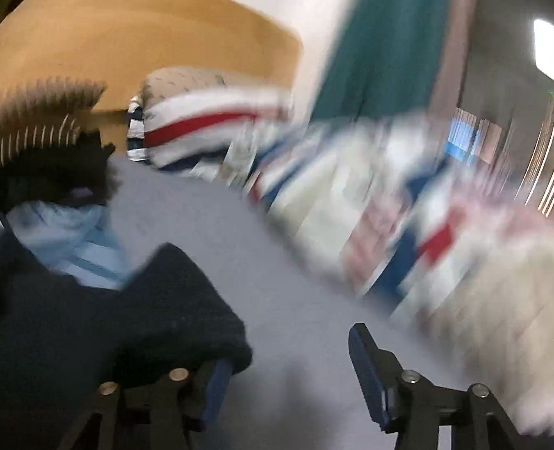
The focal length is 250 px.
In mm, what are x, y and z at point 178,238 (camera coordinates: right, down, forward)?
(-130, 15, 314)

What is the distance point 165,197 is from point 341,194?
10.92 inches

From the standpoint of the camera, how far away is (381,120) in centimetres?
70.6

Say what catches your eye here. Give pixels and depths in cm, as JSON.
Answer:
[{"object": "teal cloth", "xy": [380, 55], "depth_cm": 63.3}]

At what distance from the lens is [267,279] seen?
0.948 ft

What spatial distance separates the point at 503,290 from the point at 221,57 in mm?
762

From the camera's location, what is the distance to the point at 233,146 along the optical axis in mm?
476

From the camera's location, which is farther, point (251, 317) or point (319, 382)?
point (251, 317)

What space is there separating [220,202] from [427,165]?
33.9cm

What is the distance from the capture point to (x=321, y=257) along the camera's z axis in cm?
32.7

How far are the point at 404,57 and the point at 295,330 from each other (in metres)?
0.82

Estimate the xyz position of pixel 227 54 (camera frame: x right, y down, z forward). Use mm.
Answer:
(-139, -474, 569)

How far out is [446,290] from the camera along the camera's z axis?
251mm

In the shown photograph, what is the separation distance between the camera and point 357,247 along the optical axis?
1.009ft

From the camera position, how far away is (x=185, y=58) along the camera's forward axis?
480mm

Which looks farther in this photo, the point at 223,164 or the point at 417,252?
the point at 223,164

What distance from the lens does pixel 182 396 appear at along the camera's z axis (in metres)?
0.06

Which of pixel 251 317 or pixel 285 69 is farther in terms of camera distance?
pixel 285 69
